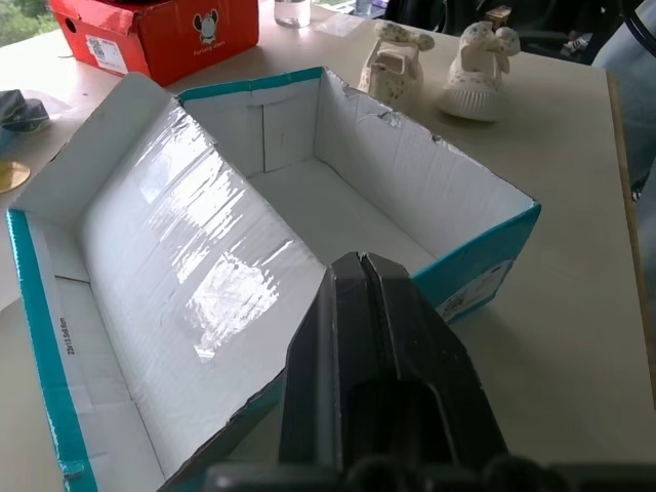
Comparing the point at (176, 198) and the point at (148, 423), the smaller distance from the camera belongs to the point at (148, 423).
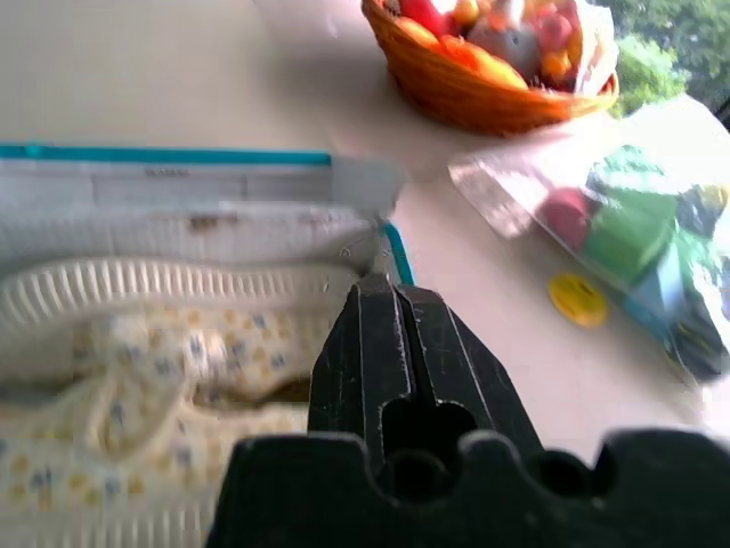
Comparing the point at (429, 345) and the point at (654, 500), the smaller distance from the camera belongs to the point at (654, 500).
